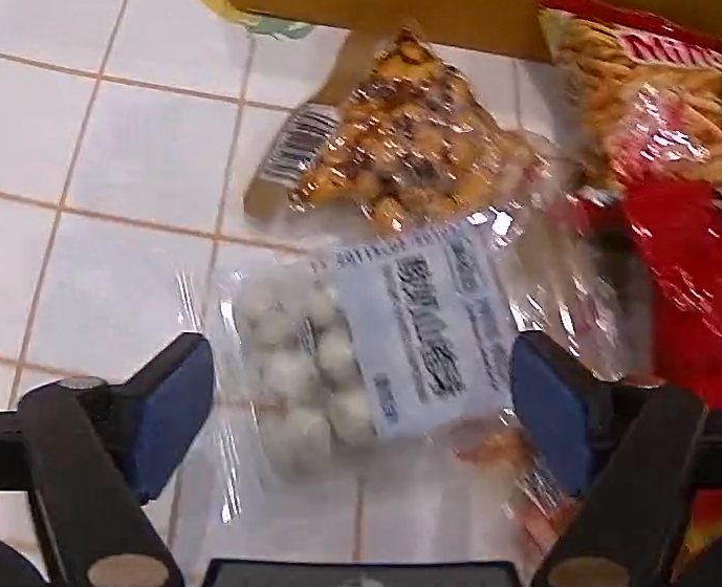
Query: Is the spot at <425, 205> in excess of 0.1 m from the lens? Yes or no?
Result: Yes.
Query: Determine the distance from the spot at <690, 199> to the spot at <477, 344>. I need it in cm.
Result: It's about 7.4 cm.
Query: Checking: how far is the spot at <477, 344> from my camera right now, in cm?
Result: About 19.6 cm from the camera.
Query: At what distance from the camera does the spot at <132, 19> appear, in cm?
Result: Maybe 24.8 cm.
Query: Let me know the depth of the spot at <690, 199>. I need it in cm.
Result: The camera is 20.6 cm from the spot at <690, 199>.
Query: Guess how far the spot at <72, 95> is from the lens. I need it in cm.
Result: Somewhere near 23.3 cm.
